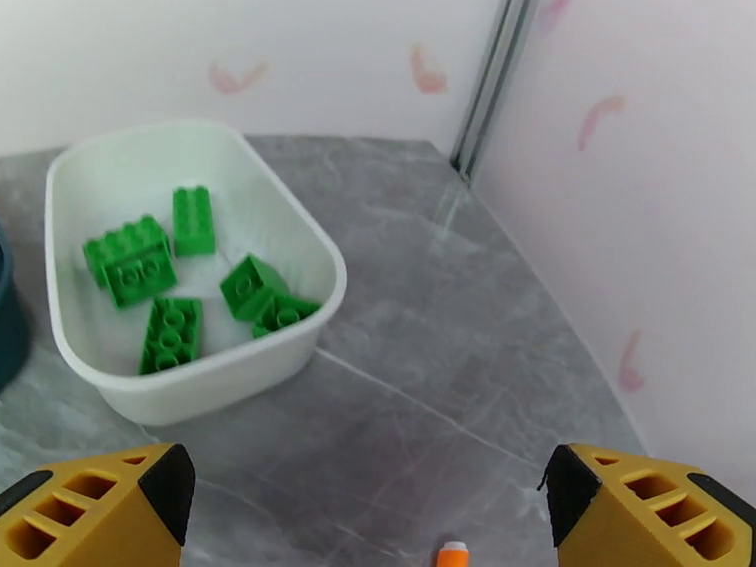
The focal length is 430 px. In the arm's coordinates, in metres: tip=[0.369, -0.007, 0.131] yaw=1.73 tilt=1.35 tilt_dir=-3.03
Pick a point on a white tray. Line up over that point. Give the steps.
White tray: pixel (211, 379)
Going straight down, the gripper lands at: (322, 556)
Offset right in the picture ≈ -0.060 m
Offset up in the picture ≈ 0.065 m
Picture right, in the arm's axes = (cos(yaw), sin(yaw)) = (cos(1.73), sin(1.73)) = (-0.159, 0.987)
Picture up, in the arm's axes = (-sin(yaw), cos(yaw)) = (-0.987, -0.159)
Move = offset right · picture right + offset up · picture up = -0.060 · (-0.159, 0.987) + 0.065 · (-0.987, -0.159) = (-0.055, -0.070) m
New position = tip + move = (0.369, -0.007) + (-0.055, -0.070) = (0.314, -0.077) m
Distance to move = √((-0.055)² + (-0.070)²) = 0.089 m
Lined up before moving (within 0.02 m)? 0.089 ≥ 0.02, so no
